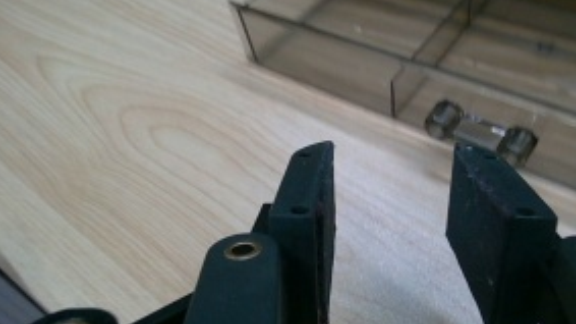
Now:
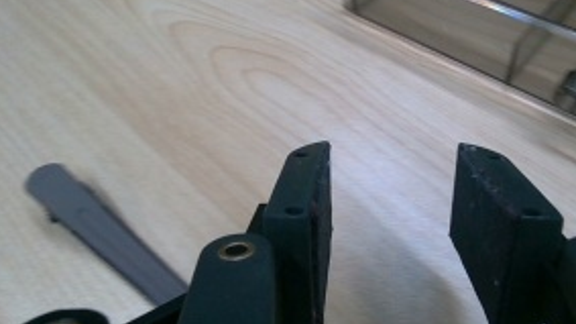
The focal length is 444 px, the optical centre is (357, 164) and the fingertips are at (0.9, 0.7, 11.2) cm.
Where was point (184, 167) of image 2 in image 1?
[87, 226]
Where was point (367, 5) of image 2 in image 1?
[269, 56]
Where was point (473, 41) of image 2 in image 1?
[360, 82]
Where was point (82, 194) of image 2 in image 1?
out of view
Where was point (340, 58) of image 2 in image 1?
[242, 107]
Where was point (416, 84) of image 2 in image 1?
[311, 126]
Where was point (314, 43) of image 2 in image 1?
[218, 96]
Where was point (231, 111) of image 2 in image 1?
[135, 167]
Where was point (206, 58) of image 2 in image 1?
[115, 118]
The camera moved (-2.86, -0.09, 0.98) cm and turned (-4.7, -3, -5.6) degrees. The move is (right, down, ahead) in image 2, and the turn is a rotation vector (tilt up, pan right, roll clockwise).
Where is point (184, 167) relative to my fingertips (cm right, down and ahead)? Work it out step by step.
In image 1: (87, 226)
Lens distortion: small
With the camera's turn undone = (87, 226) rotated by (4.7, 3, 5.6) degrees = (116, 163)
Parallax in x = 116 - 184 = -68 px
Pixels from centre = 116 - 357 = -241 px
Depth = (focal length * move right - pixels from centre * move ahead) / parallax = (444 * (-2.86) - (-241) * 0.98) / (-68) = (-1269.84 - (-236.18)) / (-68) = -1033.66 / (-68) = 15.2 cm
Right of the camera = (x - centre x) * depth / focal length = (184 - 357) * 15.2 / 444 = -5.9 cm
Down from the camera = (y - centre y) * depth / focal length = (167 - 164) * 15.2 / 444 = 0.1 cm
Offset = (right, down, depth) - fingertips = (-5.9, 0.1, 15.2) - (0.9, 0.7, 11.2) = (-6.8, -0.6, 4.0) cm
Between the fingers? no
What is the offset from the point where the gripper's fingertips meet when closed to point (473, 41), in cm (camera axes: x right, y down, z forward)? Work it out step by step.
In image 1: (360, 82)
Lens distortion: small
With the camera's turn undone = (360, 82) rotated by (4.7, 3, 5.6) degrees = (393, 45)
Parallax in x = 393 - 473 = -80 px
Pixels from centre = 393 - 357 = 36 px
Depth = (focal length * move right - pixels from centre * move ahead) / parallax = (444 * (-2.86) - 36 * 0.98) / (-80) = (-1269.84 - 35.28) / (-80) = -1305.12 / (-80) = 16.3 cm
Right of the camera = (x - centre x) * depth / focal length = (473 - 357) * 16.3 / 444 = 4.3 cm
Down from the camera = (y - centre y) * depth / focal length = (41 - 164) * 16.3 / 444 = -4.5 cm
Offset = (right, down, depth) - fingertips = (4.3, -4.5, 16.3) - (0.9, 0.7, 11.2) = (3.4, -5.2, 5.1) cm
Between the fingers? no
